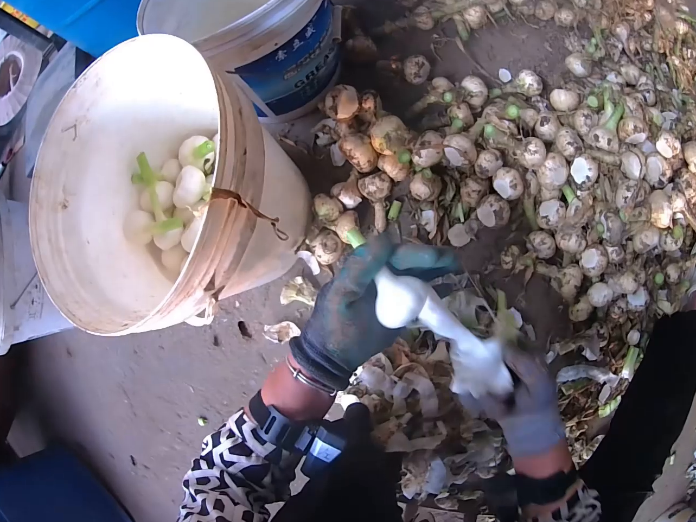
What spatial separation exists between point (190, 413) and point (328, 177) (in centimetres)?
57.5

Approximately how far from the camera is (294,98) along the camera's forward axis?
1.686ft

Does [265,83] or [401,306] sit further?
[265,83]

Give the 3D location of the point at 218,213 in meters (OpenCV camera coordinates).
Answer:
(-0.096, -0.035, 0.233)

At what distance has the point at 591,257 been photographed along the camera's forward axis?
0.440m

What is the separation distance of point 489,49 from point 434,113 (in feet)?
0.684

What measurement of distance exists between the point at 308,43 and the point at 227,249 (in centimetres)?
32.2

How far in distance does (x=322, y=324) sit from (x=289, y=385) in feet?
0.231

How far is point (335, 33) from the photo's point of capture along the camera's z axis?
44.4 centimetres

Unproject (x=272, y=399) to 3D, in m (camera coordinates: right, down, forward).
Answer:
(-0.072, 0.128, 0.288)

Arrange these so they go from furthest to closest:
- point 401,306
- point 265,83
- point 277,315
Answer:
point 277,315 > point 265,83 > point 401,306

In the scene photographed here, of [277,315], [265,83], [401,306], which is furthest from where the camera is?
[277,315]

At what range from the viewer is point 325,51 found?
1.469ft

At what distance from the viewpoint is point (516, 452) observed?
285mm

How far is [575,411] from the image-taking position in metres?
0.512

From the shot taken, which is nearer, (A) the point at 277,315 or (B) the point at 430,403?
(B) the point at 430,403

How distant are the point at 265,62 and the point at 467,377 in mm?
437

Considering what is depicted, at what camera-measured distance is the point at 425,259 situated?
0.275 m

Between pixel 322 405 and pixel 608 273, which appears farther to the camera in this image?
pixel 608 273

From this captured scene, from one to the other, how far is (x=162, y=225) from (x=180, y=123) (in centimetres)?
15.4

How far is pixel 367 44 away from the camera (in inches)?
20.44

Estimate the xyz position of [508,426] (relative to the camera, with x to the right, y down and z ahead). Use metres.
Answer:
(0.161, 0.173, 0.285)

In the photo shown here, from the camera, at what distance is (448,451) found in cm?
49.2
